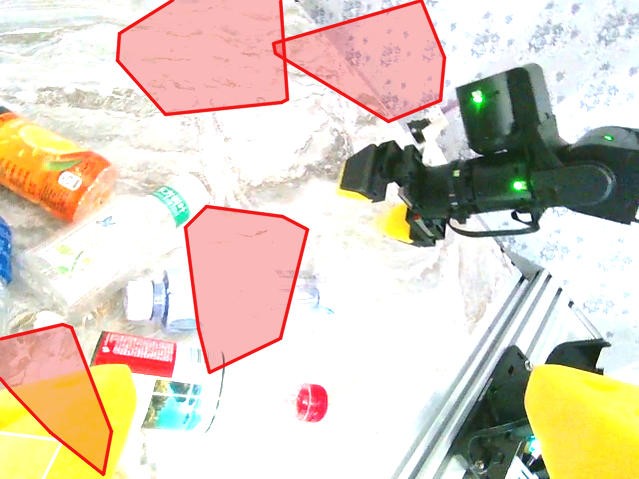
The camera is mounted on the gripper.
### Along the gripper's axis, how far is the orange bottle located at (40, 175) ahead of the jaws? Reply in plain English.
0.227 meters in the pointing direction.

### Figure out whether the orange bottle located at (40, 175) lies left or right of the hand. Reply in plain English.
Hmm, left.

